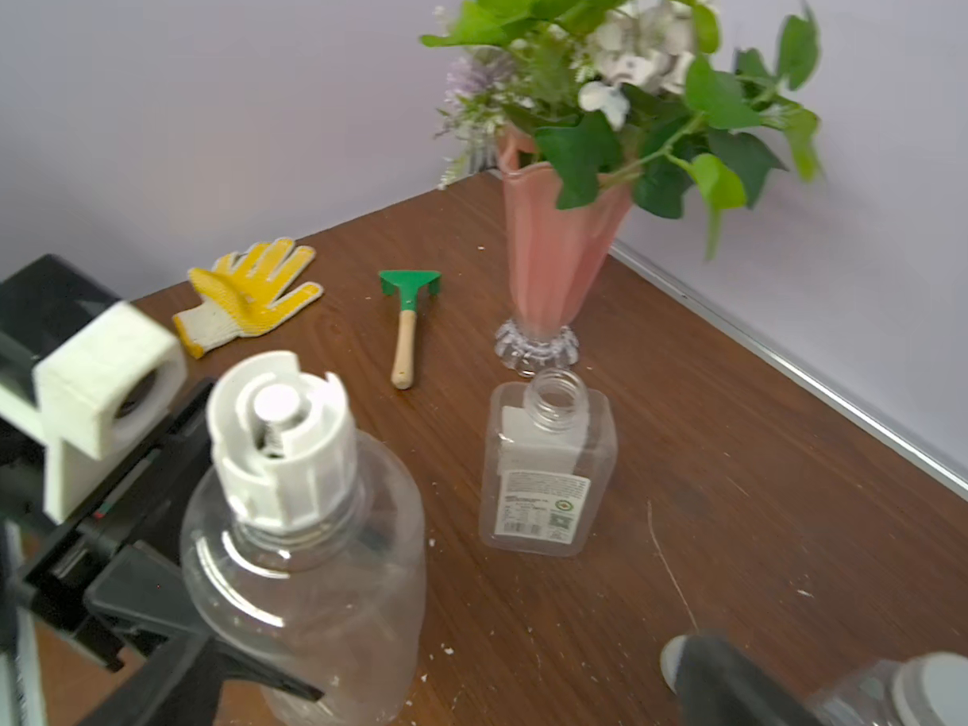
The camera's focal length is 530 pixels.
- fingertip centering move for the cap at (961, 714): Right: 23 cm, down: 14 cm.
- lateral correction for the white label at (542, 499): Right.
- the vase at (558, 241) lateral position vs fingertips: Right: 11 cm.
- the white label at (542, 499) approach-axis distance ahead of gripper: 24 cm.
- the vase at (558, 241) forward offset from the gripper tips along the approach axis: 39 cm.
